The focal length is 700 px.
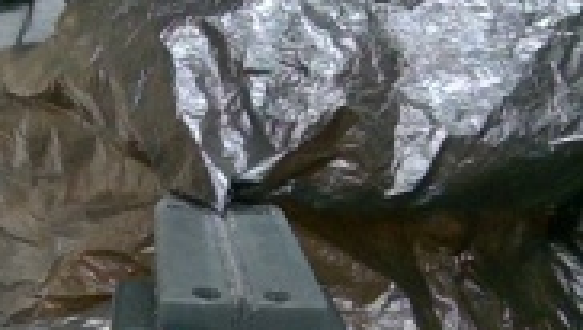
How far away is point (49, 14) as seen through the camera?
166.8 centimetres

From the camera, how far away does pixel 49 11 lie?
5.496 ft

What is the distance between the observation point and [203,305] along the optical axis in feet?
0.257

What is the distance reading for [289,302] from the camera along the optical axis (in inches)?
3.19
